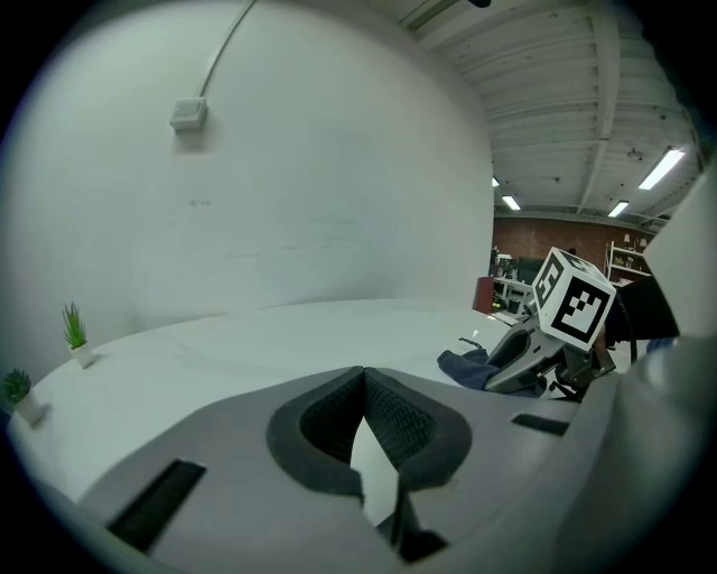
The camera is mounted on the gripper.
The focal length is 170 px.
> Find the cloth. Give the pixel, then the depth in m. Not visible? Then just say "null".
x=469, y=367, 0.212 m
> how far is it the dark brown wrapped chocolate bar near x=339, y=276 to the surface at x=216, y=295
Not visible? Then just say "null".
null
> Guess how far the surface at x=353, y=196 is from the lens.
0.547 m
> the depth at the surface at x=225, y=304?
0.410 m
